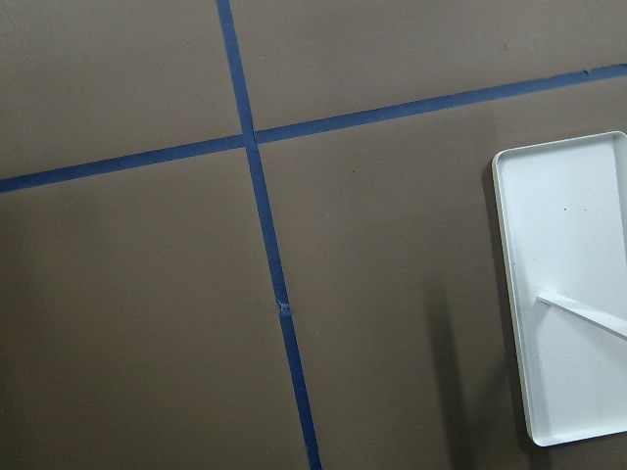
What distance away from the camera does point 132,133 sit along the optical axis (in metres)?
0.349

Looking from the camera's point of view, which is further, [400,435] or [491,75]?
[400,435]

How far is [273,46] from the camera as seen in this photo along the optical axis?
34.7 cm

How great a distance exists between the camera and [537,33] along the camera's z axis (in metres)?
0.350

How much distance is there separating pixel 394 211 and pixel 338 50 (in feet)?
0.428

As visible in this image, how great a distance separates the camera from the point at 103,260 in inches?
14.04

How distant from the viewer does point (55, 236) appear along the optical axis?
0.354m

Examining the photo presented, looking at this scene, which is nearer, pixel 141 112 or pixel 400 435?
pixel 141 112

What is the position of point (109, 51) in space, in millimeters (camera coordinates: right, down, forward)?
(-155, -141, 344)

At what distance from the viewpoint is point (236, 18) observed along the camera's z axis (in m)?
0.344

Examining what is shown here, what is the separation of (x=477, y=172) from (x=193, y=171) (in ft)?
0.728

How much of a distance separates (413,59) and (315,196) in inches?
5.08

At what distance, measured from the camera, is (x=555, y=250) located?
36.4cm

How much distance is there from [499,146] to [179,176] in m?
0.250

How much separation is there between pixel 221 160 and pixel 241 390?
0.184 m

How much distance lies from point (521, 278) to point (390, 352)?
12.0 centimetres

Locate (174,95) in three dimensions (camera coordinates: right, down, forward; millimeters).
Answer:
(-106, -109, 348)

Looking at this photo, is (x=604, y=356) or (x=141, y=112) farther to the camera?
(x=604, y=356)

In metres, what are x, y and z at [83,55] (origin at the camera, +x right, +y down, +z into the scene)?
(-0.174, -0.138, 0.344)

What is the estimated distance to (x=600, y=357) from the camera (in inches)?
14.64

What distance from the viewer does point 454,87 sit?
352 mm
